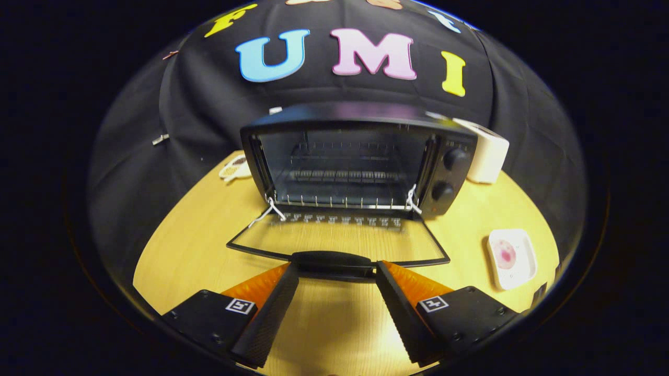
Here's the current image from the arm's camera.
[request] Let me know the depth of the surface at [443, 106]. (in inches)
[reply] 24.2in.
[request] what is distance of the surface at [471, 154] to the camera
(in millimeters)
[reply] 190mm.
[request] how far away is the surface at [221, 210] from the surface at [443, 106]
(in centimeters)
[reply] 100.8cm.
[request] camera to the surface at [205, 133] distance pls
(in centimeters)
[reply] 59.0cm.
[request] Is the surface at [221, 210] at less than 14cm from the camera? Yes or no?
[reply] No.
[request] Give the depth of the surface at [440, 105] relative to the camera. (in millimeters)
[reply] 612mm.
